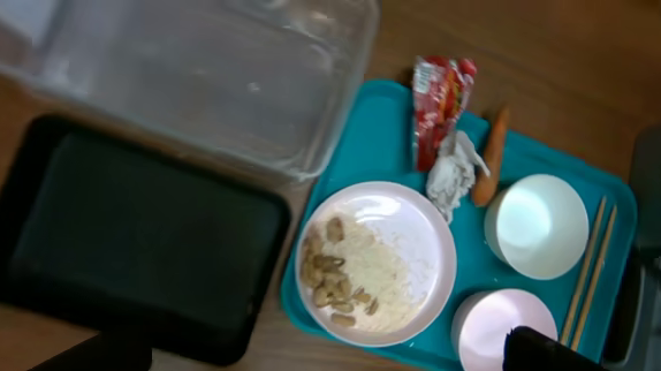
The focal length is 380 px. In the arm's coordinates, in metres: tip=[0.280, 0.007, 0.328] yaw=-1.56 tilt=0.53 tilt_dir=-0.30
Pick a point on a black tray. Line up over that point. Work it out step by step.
Black tray: pixel (131, 241)
Where the gripper would land: (275, 250)
Offset right in the picture ≈ -0.153 m
Offset up in the picture ≈ 0.011 m
Picture right, in the arm's axes = (cos(yaw), sin(yaw)) = (cos(-1.56), sin(-1.56)) = (0.011, -1.000)
Picture up, in the arm's axes = (-sin(yaw), cos(yaw)) = (1.000, 0.011)
Move = offset right * picture right + offset up * picture up = -0.153 * (0.011, -1.000) + 0.011 * (1.000, 0.011) = (0.009, 0.153) m
Goal = tip + move = (0.280, 0.007) + (0.009, 0.153) = (0.289, 0.160) m
Length of the move = sqrt(0.009^2 + 0.153^2) = 0.153 m
Lined up already (within 0.02 m)? 0.153 >= 0.02, so no
